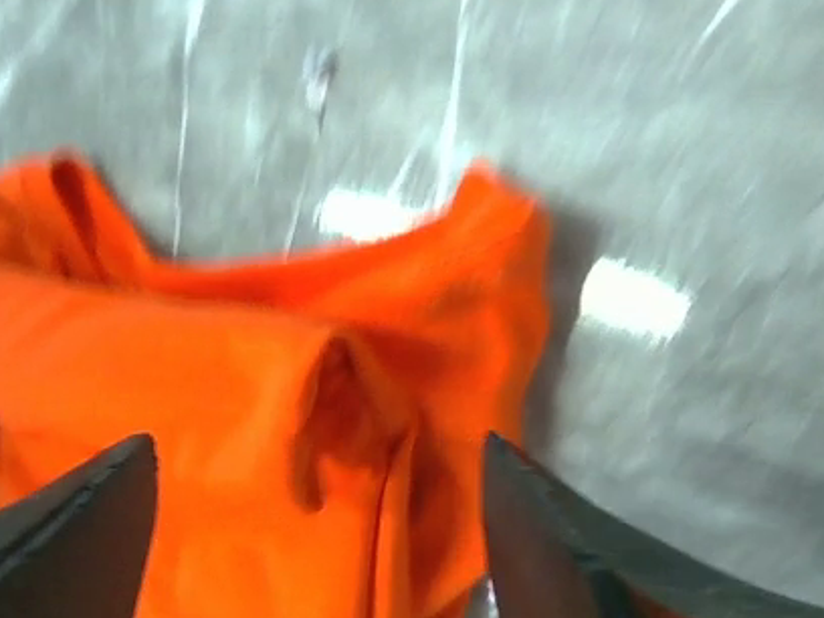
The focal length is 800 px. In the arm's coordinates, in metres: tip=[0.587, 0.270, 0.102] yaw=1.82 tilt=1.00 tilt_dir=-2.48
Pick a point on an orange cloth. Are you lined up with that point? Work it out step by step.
Orange cloth: at (320, 392)
Going straight down, the gripper lands at: (439, 434)
Gap right in the picture ≈ -0.018 m
Gap up in the picture ≈ 0.011 m
Picture right, in the arm's axes = (cos(yaw), sin(yaw)) = (cos(1.82), sin(1.82)) = (-0.247, 0.969)
Picture up, in the arm's axes = (-sin(yaw), cos(yaw)) = (-0.969, -0.247)
Move = gap right × picture right + gap up × picture up = -0.018 × (-0.247, 0.969) + 0.011 × (-0.969, -0.247) = (-0.006, -0.020) m
Goal = tip + move = (0.587, 0.270) + (-0.006, -0.020) = (0.581, 0.250) m
Distance to move = √((-0.006)² + (-0.020)²) = 0.021 m
Lined up (within 0.02 m)? 0.021 ≥ 0.02, so no
